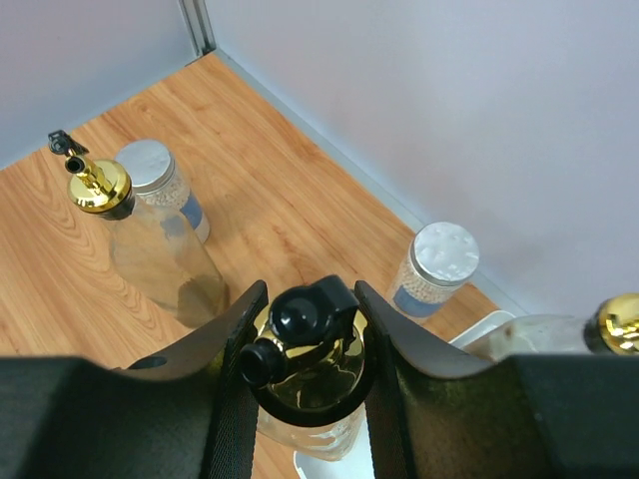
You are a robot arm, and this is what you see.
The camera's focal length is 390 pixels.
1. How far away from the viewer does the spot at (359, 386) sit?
about 0.102 m
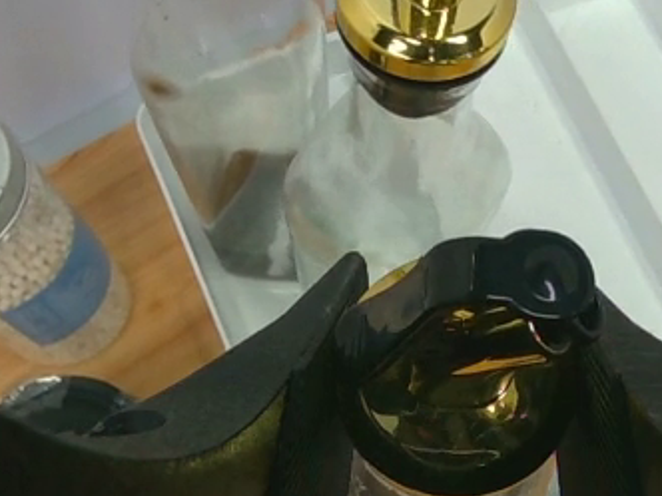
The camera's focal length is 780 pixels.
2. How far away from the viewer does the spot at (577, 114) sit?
about 0.416 m
